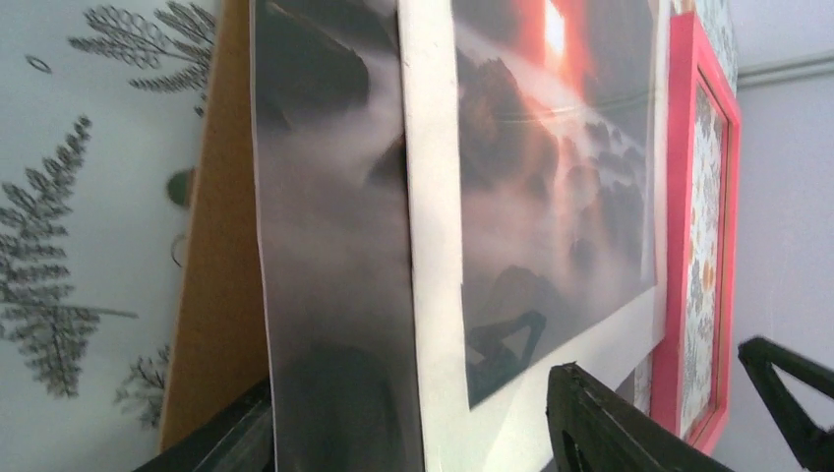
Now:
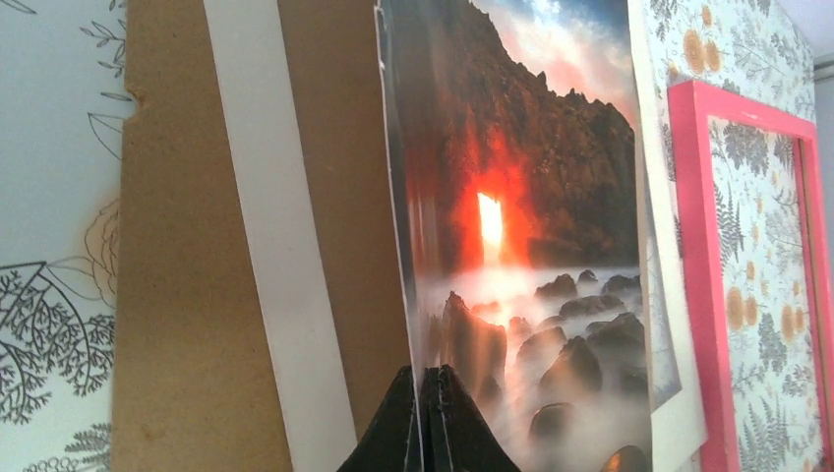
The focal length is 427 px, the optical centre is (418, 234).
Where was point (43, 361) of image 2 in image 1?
out of view
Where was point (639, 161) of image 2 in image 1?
[652, 65]
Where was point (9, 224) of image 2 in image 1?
out of view
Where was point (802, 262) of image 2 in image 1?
[717, 229]
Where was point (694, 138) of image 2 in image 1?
[688, 69]
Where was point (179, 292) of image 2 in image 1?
out of view
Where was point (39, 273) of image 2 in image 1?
out of view
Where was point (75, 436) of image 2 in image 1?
[174, 7]
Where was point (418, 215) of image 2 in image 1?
out of view
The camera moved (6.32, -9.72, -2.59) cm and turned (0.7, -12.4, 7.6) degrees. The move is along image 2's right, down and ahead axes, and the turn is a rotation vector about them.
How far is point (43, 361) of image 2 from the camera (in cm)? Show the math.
Match in image 1: out of view, so can't triangulate
Estimated depth ≈ 11.8 cm
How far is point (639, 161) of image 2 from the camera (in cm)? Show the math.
Match in image 1: (652, 65)
Lens distortion: small
With the camera's turn undone = (652, 65) rotated by (-0.7, 12.4, -7.6) degrees = (759, 5)
Disparity in y = 5 - 161 = -156 px
Pixels from centre = 5 - 234 = -229 px
Depth = (focal length * move down - pixels from centre * move ahead) / disparity = (427 * (-9.72) - (-229) * (-2.59)) / (-156) = (-4150.44 - 593.11) / (-156) = -4743.55 / (-156) = 30.4 cm
